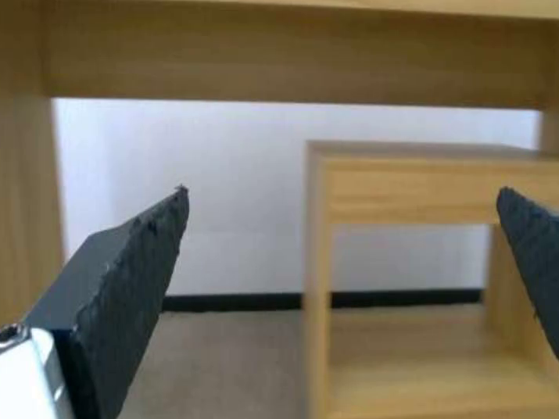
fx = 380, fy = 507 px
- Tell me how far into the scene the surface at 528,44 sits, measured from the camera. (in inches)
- 34.1 inches
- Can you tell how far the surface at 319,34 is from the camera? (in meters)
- 0.856 meters
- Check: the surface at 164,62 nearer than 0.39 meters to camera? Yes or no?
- no
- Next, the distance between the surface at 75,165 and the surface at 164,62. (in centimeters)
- 55.4 centimeters
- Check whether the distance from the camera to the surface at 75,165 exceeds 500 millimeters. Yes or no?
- yes
